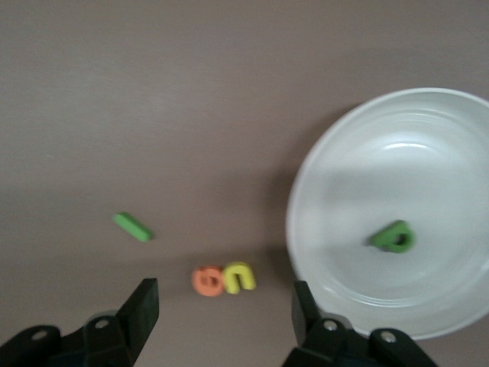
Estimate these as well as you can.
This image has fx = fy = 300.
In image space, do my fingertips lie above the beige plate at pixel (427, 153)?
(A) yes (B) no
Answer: (B) no
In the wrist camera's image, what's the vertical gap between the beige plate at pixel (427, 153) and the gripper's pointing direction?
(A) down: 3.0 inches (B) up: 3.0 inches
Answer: (B) up: 3.0 inches
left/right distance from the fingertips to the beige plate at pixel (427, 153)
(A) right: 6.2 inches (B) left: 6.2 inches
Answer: (A) right: 6.2 inches
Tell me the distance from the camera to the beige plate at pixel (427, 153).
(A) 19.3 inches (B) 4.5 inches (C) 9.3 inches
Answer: (C) 9.3 inches
